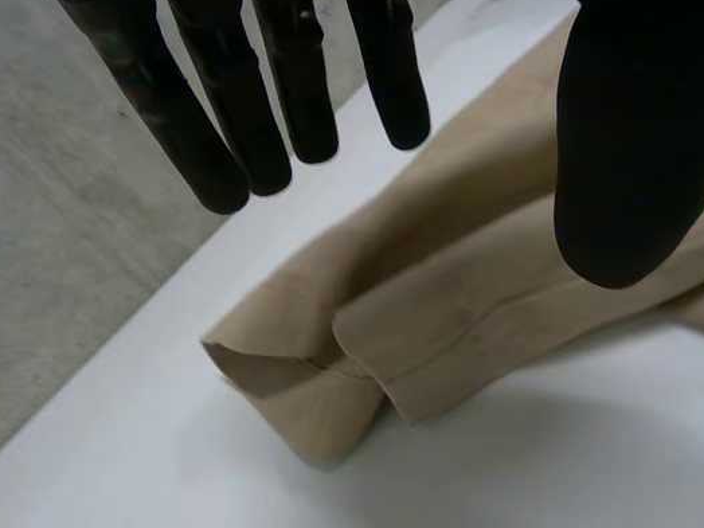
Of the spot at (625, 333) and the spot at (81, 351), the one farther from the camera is the spot at (81, 351).
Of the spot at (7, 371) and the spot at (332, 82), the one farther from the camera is the spot at (332, 82).
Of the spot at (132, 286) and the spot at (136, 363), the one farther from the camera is the spot at (132, 286).
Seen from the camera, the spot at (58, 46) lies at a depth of 49.8 centimeters.
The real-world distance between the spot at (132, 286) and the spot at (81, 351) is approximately 7.7 centimeters.
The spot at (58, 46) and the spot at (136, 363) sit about 30.7 centimeters from each other.
